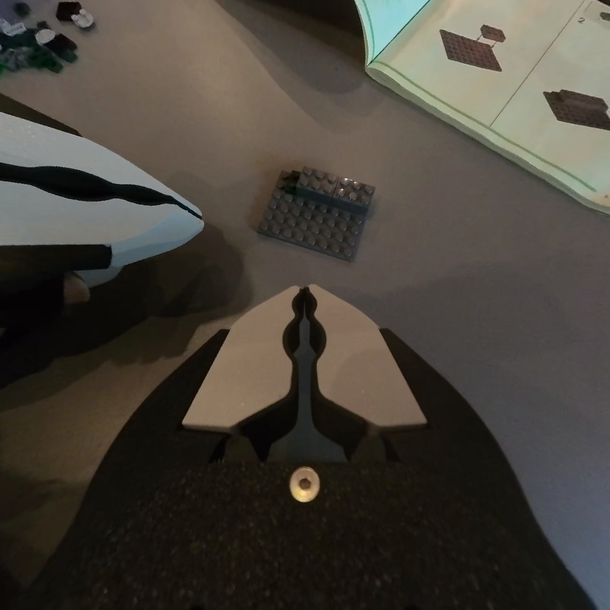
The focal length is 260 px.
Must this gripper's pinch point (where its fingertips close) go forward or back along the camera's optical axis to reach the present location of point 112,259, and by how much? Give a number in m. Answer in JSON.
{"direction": "back", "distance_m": 0.038}

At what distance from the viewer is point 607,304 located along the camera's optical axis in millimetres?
158

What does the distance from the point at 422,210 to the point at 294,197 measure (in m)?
0.09

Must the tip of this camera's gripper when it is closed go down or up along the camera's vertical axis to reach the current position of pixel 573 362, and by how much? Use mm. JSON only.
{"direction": "down", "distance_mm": 42}

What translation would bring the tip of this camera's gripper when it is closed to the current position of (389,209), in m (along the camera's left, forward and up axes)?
(-0.057, 0.029, 0.056)

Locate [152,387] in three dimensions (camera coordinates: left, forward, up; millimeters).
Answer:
(88, 148, -48)

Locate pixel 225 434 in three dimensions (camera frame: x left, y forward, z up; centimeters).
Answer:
(1.9, 6.2, -3.2)

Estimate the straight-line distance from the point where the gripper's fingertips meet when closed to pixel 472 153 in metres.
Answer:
0.16

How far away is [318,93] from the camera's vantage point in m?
0.20

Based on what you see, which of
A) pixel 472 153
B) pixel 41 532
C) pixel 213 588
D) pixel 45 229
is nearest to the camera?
pixel 213 588

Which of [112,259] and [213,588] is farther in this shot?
[112,259]

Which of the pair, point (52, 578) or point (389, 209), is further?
point (389, 209)

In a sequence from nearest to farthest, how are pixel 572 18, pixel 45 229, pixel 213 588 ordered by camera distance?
pixel 213 588
pixel 45 229
pixel 572 18

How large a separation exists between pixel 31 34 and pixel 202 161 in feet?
0.60

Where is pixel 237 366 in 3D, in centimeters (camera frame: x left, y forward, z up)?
(2.1, 8.0, -1.9)

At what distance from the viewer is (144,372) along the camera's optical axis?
0.15m

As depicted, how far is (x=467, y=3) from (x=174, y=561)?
36.3 centimetres

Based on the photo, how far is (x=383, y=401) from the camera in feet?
0.23

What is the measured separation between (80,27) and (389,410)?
1.164 ft

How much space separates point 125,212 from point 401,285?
0.15 meters

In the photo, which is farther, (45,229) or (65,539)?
(45,229)

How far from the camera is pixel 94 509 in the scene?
0.05 metres

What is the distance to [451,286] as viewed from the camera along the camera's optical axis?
16.2 cm

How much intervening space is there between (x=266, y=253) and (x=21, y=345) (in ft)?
0.51

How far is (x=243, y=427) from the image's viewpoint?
6.4cm

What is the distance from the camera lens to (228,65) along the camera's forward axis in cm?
20.0

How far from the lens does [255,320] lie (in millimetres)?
100
